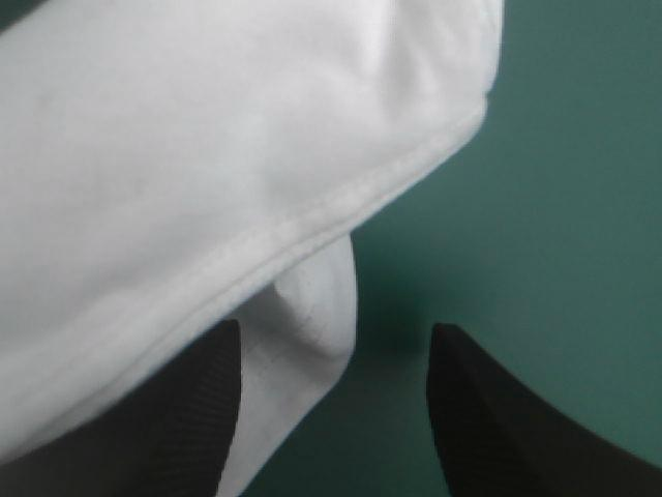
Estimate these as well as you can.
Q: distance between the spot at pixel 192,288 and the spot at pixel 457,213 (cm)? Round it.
7
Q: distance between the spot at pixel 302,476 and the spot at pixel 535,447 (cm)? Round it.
9
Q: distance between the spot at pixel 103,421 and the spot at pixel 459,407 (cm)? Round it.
6
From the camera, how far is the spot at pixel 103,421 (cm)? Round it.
8
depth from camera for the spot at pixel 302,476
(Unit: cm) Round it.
14
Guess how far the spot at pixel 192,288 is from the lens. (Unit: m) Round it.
0.11
